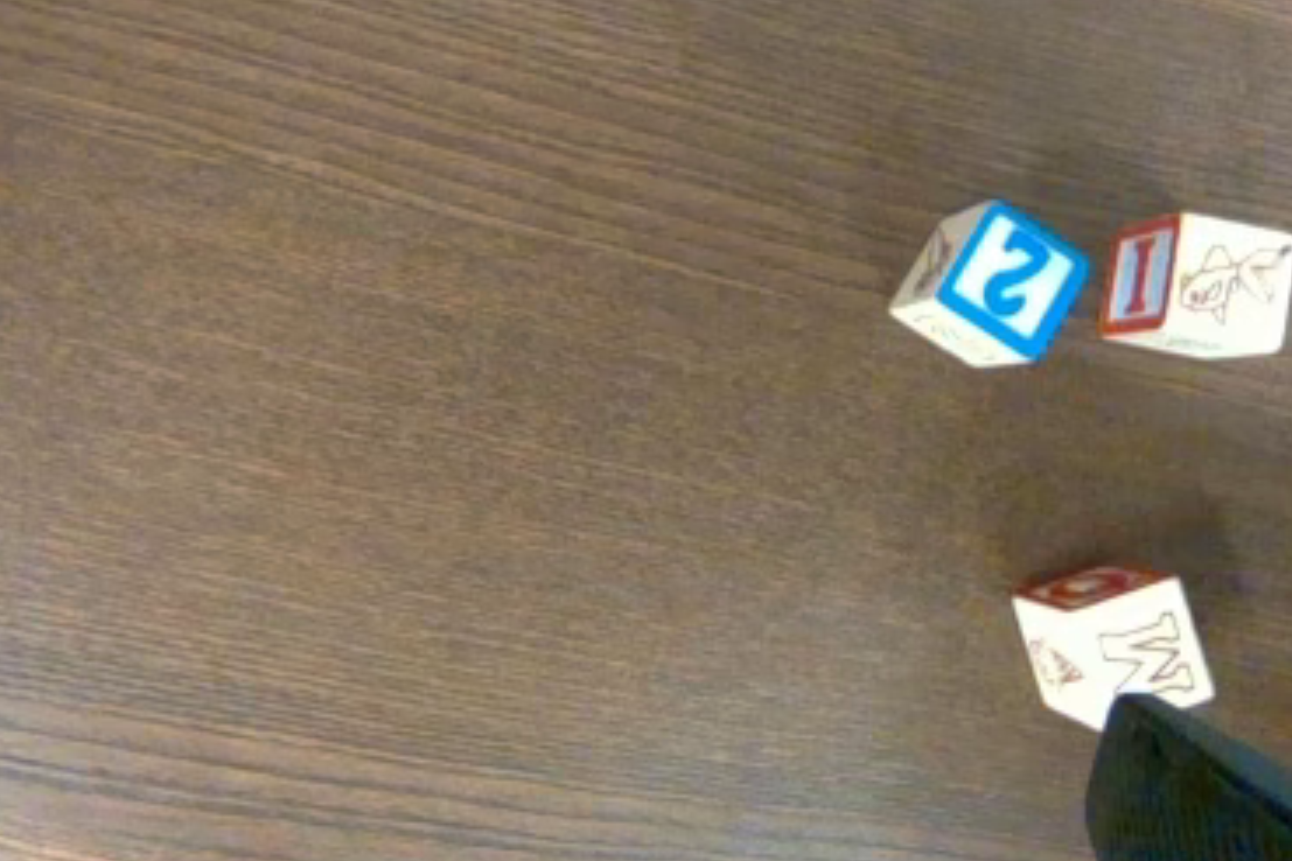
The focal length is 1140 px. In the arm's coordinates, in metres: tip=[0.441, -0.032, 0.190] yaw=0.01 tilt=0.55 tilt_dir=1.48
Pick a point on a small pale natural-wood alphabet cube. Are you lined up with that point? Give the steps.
Small pale natural-wood alphabet cube: at (1108, 628)
Where the gripper would land: (487, 561)
Gap right in the picture ≈ 0.148 m
Gap up in the picture ≈ -0.013 m
Picture right, in the arm's axes = (cos(yaw), sin(yaw)) = (cos(0.01), sin(0.01)) = (1.000, 0.010)
Picture up, in the arm's axes = (-sin(yaw), cos(yaw)) = (-0.010, 1.000)
Move = gap right × picture right + gap up × picture up = 0.148 × (1.000, 0.010) + (-0.013) × (-0.010, 1.000) = (0.148, -0.012) m
New position = tip + move = (0.441, -0.032) + (0.148, -0.012) = (0.589, -0.044) m
Length of the move = √(0.148² + (-0.012)²) = 0.148 m
Lined up (within 0.02 m)? 0.148 ≥ 0.02, so no
